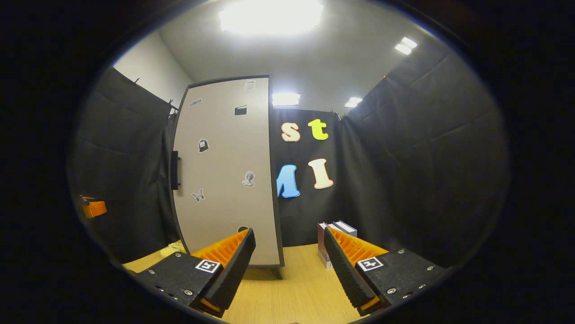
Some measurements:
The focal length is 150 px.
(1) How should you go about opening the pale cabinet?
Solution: Grip the dark handle on the left side of the door firmly and pull gently, letting the door swing along its natural arc.
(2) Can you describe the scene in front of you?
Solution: I see a tall, pale cabinet with a dark handle and several stickers, standing on a light wooden surface. Black curtains or cloth surround the area, with large colourful letter shapes on the back one and bright lights on the ceiling above. My two gripper fingers, with orange ribbed pads, reach in from the bottom of the view.
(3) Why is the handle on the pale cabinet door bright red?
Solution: It isn't red; it's black.
(4) Estimate how far from the lens the spot at 395,136 is. (Unit: mm)
Solution: 583 millimeters
